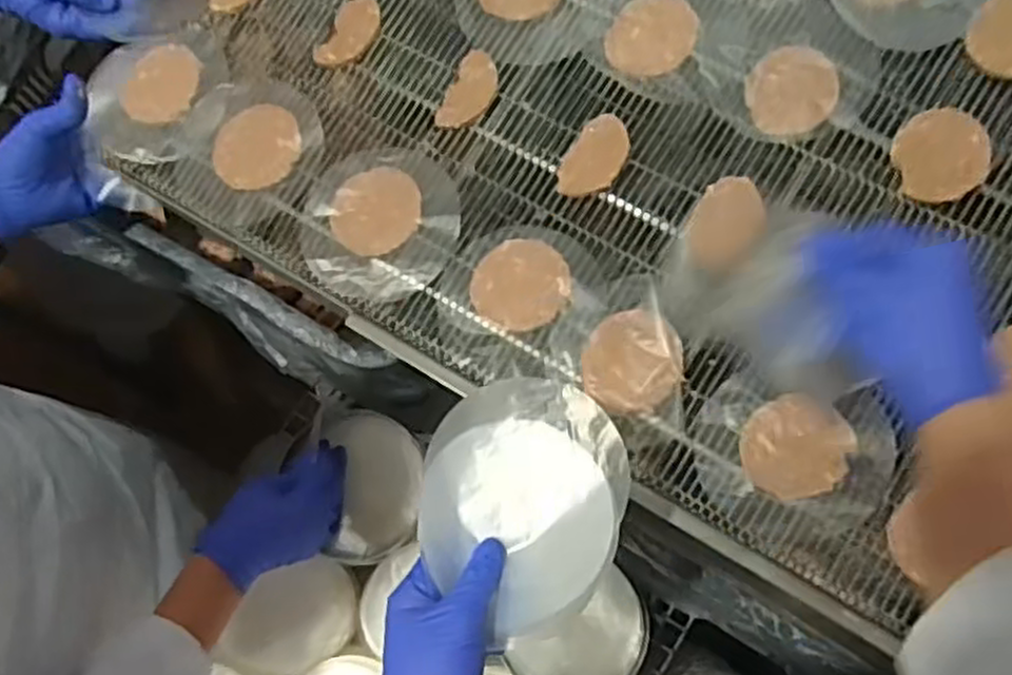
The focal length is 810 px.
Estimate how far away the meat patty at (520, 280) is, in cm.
59.7
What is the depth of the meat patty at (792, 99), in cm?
59.1
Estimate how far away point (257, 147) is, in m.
0.65
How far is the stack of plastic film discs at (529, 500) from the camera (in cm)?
47.7
